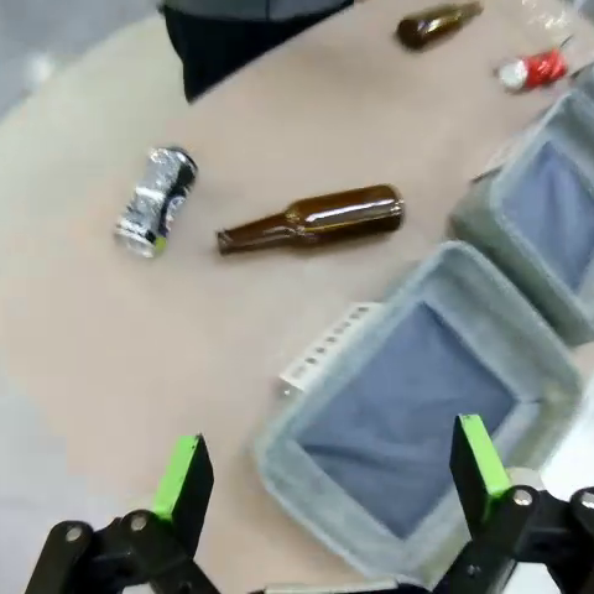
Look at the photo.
**Would the dark can at column 155, row 202 be too wide for fingers opened to 2.1cm?
A. No
B. Yes**
B. Yes

**Regarding the picture, is the dark can at column 155, row 202 down or up from the red can at column 536, row 69?
A. up
B. down**
B. down

**Would a person carrying the red can at column 536, row 69 over to the dark can at column 155, row 202 have to move it toward the right or the left side of the photo?
A. left
B. right**
A. left

